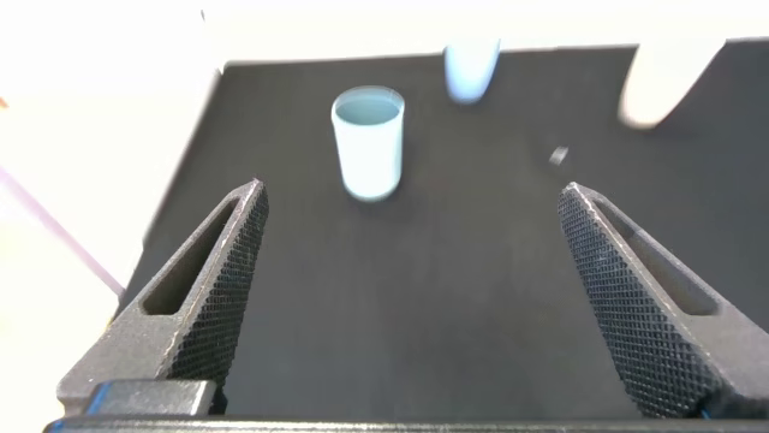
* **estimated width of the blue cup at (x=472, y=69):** 6.7 centimetres
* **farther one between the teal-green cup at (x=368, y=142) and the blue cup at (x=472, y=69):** the blue cup
